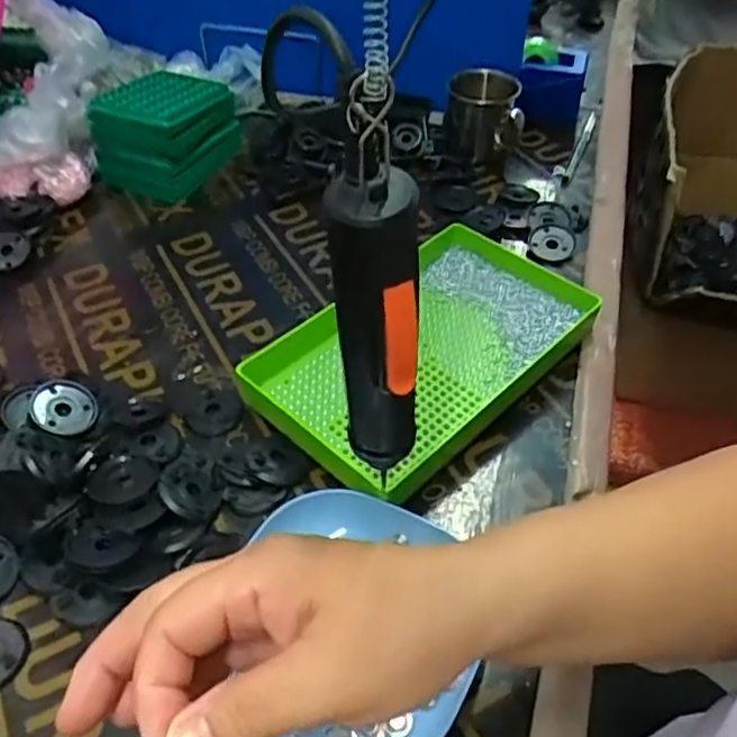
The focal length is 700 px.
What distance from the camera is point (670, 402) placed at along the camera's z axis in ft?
2.83

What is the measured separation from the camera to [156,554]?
41.8cm

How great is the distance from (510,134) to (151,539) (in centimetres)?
55.2

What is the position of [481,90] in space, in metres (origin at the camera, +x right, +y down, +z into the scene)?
(0.122, -0.301, 0.757)

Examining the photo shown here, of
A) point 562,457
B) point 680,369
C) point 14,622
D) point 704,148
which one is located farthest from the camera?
point 704,148

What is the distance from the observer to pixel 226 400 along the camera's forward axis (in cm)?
51.4

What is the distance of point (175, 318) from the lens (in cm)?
57.9

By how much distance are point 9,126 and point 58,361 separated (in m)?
0.25

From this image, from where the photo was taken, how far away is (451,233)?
585 millimetres

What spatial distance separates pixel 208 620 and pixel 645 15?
1173mm

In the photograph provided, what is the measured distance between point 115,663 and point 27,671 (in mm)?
165

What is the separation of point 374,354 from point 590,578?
0.418 ft

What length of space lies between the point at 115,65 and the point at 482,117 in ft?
1.27

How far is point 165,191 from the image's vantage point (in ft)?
2.25

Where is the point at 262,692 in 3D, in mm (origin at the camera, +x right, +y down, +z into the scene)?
(-34, 104, 225)

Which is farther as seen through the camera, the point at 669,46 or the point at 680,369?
the point at 669,46

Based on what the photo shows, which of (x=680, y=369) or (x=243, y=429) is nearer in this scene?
(x=243, y=429)

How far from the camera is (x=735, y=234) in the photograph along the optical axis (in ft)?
3.29

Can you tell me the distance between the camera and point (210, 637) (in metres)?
0.24

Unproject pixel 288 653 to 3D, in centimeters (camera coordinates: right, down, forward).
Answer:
(-2.6, 9.4, 23.0)

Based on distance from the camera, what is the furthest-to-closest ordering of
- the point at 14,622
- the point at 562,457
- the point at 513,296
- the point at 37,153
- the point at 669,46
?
the point at 669,46
the point at 37,153
the point at 513,296
the point at 562,457
the point at 14,622

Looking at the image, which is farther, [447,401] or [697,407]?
[697,407]

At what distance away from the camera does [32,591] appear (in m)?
0.41
